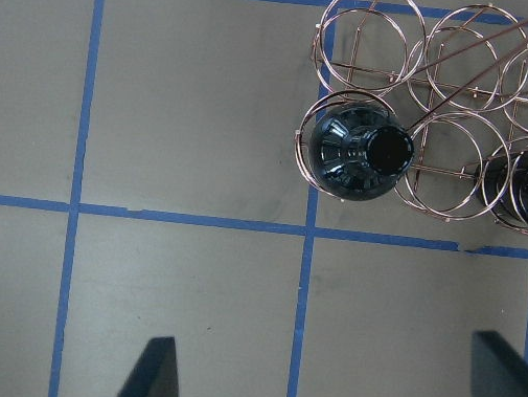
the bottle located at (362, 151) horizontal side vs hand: Right.
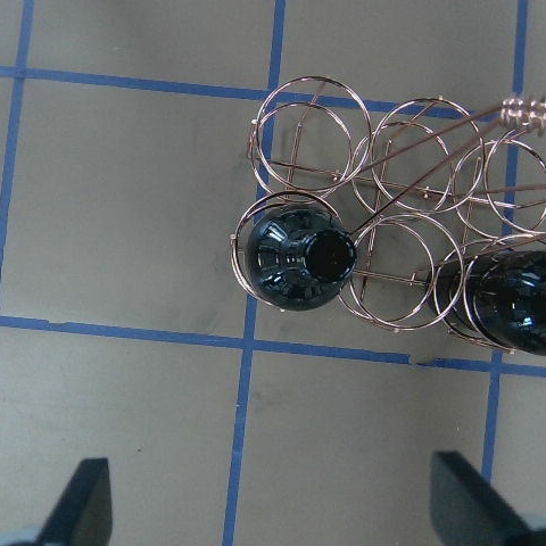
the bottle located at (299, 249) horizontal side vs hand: Right.
